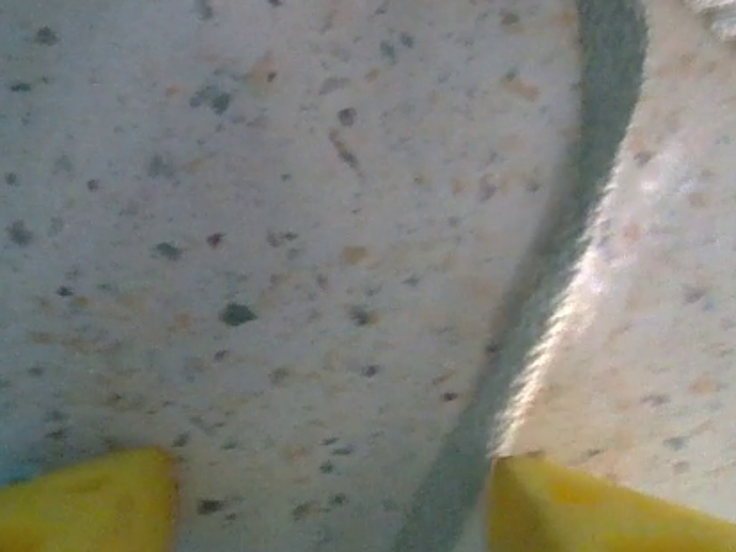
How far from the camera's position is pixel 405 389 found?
0.308 feet

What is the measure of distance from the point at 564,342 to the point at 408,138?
34 millimetres

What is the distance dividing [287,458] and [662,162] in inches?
2.44

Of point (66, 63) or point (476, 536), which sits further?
point (476, 536)

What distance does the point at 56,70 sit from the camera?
7.9 centimetres

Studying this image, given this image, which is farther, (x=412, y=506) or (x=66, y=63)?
(x=412, y=506)

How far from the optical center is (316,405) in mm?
93

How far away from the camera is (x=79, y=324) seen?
0.09 metres

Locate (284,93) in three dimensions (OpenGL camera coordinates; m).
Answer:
(-0.010, 0.022, -0.082)

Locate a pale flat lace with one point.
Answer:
(571, 221)

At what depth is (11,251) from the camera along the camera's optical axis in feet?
0.28

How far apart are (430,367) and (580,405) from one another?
0.02m

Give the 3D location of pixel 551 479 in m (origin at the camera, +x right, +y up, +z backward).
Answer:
(0.021, -0.024, -0.084)

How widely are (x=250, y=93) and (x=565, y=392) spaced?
0.06 meters

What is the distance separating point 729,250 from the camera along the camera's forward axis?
9.3 cm

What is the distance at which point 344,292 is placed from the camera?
0.09 meters

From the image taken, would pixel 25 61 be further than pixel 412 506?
No

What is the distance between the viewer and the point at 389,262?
0.09 meters
